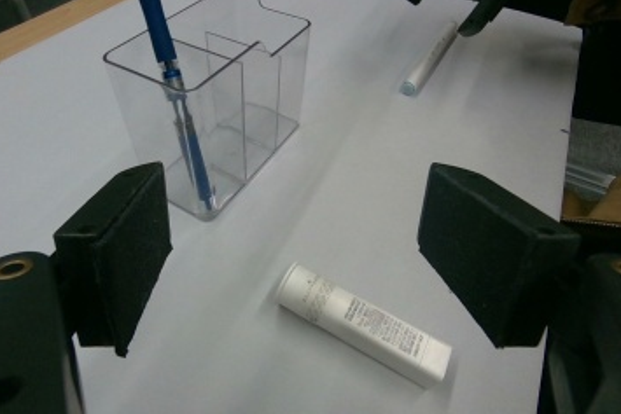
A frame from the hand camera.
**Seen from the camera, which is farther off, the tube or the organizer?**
It would be the organizer.

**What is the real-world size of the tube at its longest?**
My estimate is 8.9 cm.

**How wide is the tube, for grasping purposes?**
Looks like 2.3 cm.

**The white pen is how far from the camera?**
Roughly 36.7 cm.

